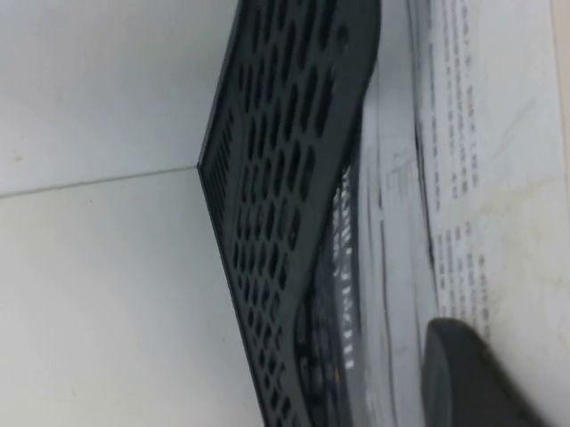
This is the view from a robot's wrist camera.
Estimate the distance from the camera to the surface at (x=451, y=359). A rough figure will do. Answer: 0.09 m
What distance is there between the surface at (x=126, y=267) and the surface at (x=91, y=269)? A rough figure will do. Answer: 0.02 m
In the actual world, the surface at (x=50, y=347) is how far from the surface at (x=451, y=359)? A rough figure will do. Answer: 0.32 m
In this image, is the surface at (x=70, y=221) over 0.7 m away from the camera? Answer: no
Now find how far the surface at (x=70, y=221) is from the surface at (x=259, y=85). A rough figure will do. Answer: 0.21 m
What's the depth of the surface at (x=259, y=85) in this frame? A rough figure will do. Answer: 0.23 m
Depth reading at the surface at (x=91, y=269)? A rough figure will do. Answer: 0.37 m
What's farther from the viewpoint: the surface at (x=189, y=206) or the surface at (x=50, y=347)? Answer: the surface at (x=189, y=206)
